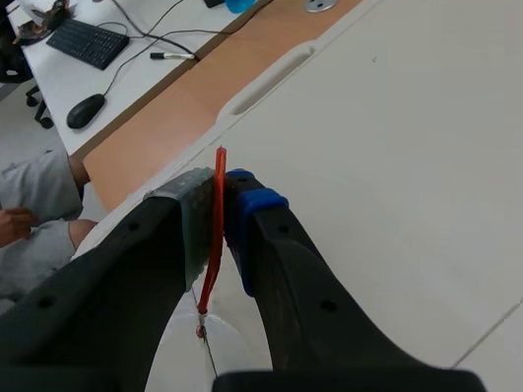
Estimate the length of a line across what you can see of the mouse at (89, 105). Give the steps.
Actual size ≈ 10.4 cm
Edge pixels: (69, 127), (101, 94)
Apparent size = √((101 − 69)² + (127 − 94)²) = 46 px
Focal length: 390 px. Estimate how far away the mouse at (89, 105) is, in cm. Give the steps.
Depth = focal length × actual size ÷ apparent size = 390 × 10.4 ÷ 46 = 88.2 cm
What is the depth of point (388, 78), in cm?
32.2
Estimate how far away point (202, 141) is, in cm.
36.1
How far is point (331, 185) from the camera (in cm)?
28.8
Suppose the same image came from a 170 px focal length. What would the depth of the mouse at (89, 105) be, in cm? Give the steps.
Depth = focal length × actual size ÷ apparent size = 170 × 10.4 ÷ 46 = 38.4 cm
